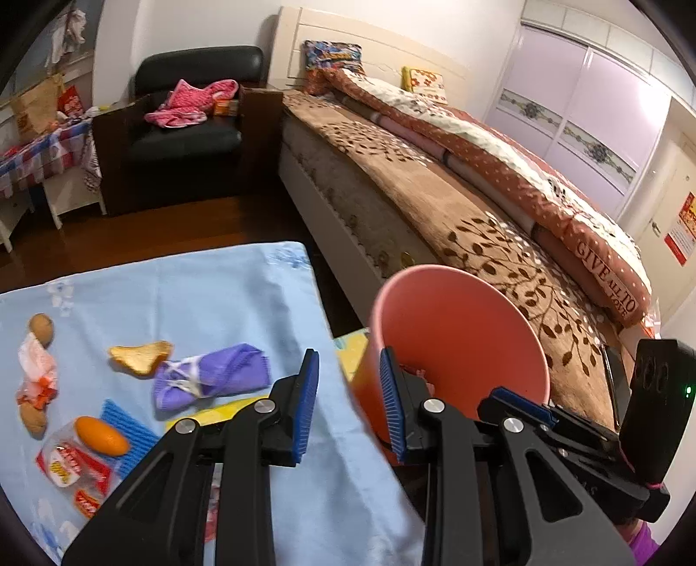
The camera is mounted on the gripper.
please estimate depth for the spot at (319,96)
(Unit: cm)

Looks like 117 cm.

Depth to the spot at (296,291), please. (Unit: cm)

I'd estimate 27 cm.

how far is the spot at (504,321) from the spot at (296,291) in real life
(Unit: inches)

10 in

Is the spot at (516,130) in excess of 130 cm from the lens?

Yes

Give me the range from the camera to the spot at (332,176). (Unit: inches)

Somewhere near 29 in.

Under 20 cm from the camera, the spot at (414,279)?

No

